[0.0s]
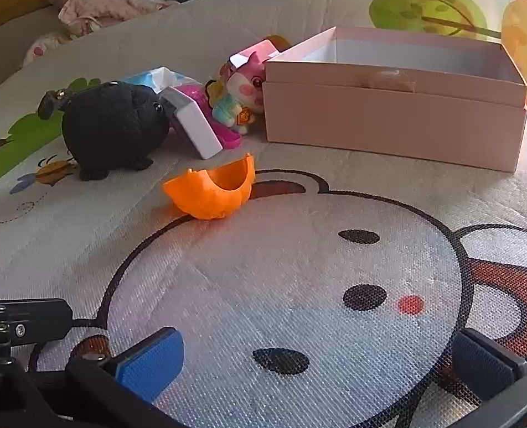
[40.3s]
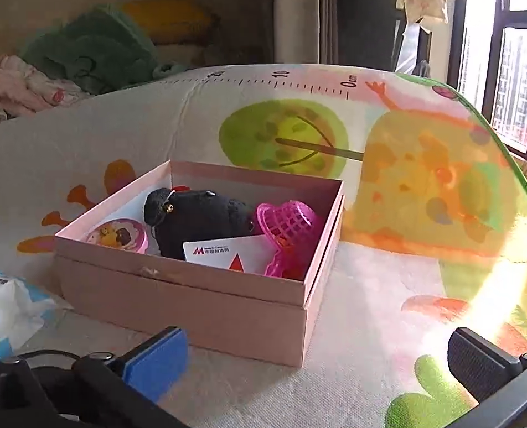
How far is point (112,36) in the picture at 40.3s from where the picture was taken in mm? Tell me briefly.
It's roughly 1002mm from the lens.
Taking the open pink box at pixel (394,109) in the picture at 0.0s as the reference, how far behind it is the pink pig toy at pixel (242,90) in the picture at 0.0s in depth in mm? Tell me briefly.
Just about 50mm.
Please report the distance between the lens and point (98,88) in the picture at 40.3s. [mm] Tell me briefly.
Around 1009mm.
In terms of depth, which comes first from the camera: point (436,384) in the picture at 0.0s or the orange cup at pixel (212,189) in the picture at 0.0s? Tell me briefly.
Point (436,384) in the picture at 0.0s, it seems.
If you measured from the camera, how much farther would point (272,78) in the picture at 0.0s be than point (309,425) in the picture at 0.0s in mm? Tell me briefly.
Point (272,78) in the picture at 0.0s is 180mm farther back.
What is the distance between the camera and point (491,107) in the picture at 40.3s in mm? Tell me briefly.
2838mm or so.
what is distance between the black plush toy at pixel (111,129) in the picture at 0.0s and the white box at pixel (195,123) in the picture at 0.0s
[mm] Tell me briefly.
The distance is about 66mm.
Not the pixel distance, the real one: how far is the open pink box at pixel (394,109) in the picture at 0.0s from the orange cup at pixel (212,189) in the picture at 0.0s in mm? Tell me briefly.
Roughly 146mm in a straight line.
